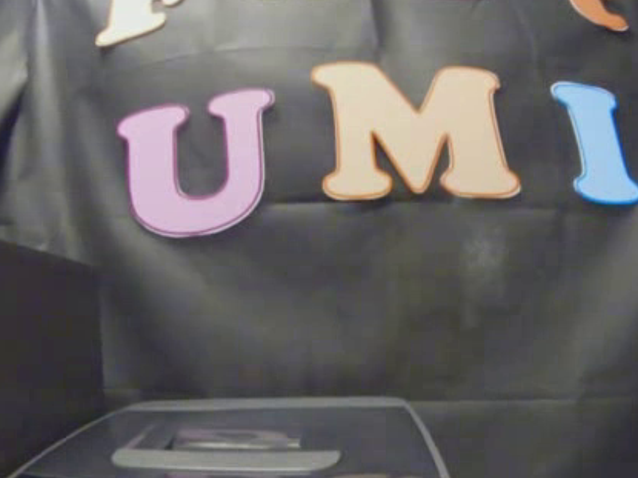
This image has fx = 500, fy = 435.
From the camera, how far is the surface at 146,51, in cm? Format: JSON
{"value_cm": 96.3}
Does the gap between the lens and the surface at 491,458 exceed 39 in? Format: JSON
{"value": false}
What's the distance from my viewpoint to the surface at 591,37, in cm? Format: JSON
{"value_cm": 91.6}
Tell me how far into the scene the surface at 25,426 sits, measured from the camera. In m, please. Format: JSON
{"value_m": 0.404}
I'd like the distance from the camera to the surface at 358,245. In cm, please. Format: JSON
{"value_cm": 84.0}
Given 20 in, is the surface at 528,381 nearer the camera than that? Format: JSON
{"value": false}
